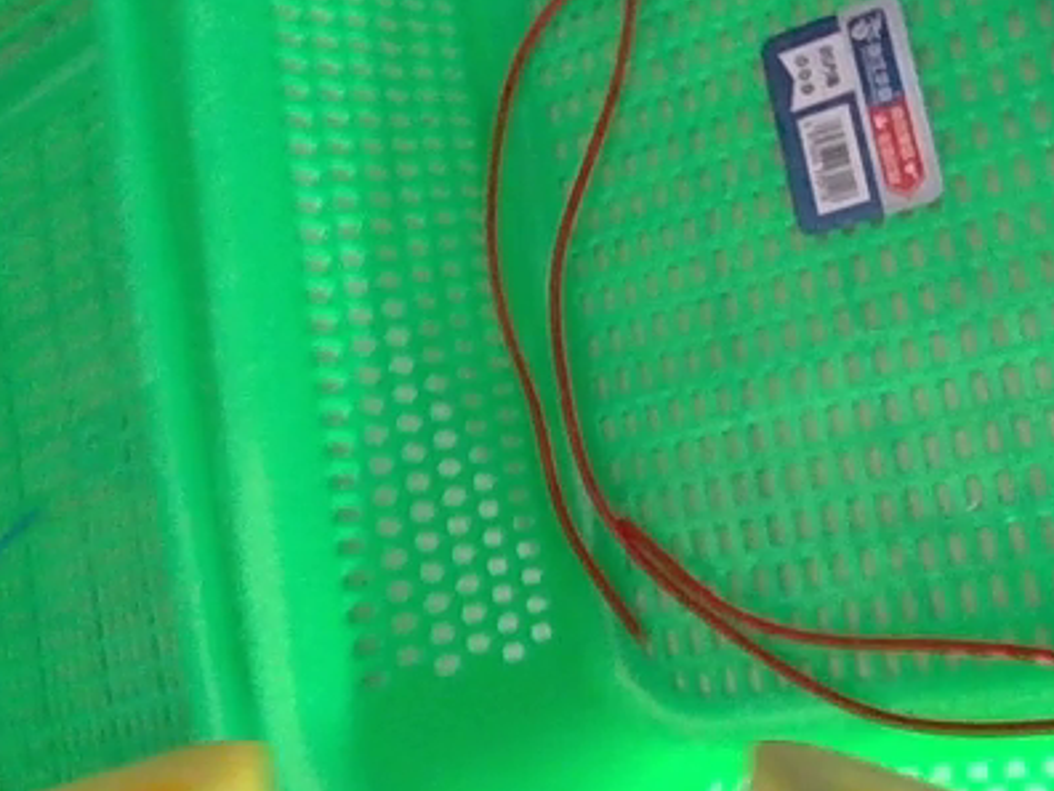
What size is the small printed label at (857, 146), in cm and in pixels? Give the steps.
Actual span ≈ 5.4 cm
Opposite edges: (826, 18), (875, 220)
Span in the image = √((875 - 826)² + (220 - 18)²) = 208 px
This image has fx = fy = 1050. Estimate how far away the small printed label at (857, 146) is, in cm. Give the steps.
Distance from the camera = focal length × actual span / span in the image = 1050 × 5.4 / 208 = 27.3 cm
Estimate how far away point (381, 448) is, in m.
0.243
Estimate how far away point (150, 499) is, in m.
0.366
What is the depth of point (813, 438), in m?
0.257
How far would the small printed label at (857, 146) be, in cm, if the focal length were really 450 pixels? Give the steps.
Distance from the camera = focal length × actual span / span in the image = 450 × 5.4 / 208 = 11.7 cm
